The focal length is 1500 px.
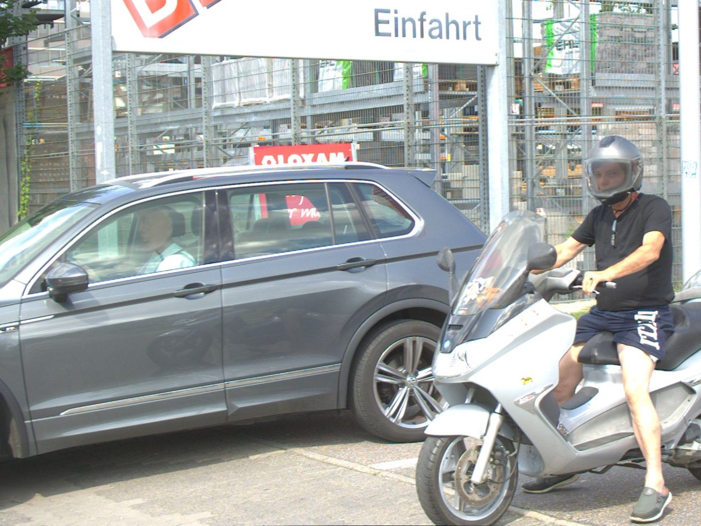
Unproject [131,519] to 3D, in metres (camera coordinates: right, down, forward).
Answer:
(-1.06, 1.23, 7.29)

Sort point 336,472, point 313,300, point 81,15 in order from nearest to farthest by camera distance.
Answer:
point 336,472, point 313,300, point 81,15

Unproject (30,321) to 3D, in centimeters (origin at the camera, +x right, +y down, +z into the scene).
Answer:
(-164, 30, 771)

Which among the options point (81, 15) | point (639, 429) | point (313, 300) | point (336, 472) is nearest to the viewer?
point (639, 429)

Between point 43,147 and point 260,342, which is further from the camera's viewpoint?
point 43,147

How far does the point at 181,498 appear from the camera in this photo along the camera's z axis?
300 inches

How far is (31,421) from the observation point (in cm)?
787

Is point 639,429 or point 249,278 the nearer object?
point 639,429

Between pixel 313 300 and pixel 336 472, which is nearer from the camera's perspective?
pixel 336 472

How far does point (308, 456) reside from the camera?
8301mm

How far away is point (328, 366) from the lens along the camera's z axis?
8.27 metres

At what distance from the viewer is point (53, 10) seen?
97.4 ft

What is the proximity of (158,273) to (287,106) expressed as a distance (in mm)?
10713

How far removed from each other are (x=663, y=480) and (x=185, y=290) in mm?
2808

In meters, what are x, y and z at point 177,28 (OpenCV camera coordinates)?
(-1.45, -1.95, 12.58)

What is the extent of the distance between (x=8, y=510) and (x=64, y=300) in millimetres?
1104

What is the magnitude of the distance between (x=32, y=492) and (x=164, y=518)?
116 cm

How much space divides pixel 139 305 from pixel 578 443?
102 inches

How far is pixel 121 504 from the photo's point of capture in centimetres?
757

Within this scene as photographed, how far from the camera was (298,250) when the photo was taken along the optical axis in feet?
30.5

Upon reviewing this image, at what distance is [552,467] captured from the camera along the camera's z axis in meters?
6.49

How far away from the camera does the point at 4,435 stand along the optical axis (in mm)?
7502

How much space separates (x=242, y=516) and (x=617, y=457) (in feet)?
5.90
